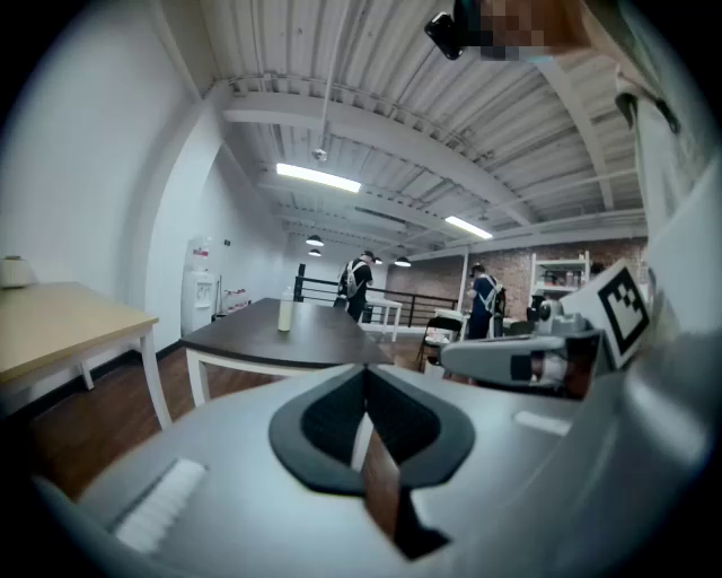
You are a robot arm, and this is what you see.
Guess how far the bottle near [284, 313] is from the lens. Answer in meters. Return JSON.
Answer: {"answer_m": 0.73}
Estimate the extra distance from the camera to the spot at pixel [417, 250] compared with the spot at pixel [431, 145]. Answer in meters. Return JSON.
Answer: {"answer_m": 3.68}
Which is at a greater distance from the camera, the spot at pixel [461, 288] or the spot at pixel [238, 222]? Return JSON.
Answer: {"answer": "spot at pixel [461, 288]"}
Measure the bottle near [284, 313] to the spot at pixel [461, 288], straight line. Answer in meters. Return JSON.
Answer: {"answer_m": 4.35}
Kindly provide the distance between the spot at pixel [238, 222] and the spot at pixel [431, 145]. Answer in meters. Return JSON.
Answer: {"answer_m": 3.19}
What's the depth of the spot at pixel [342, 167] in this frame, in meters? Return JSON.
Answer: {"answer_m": 2.46}
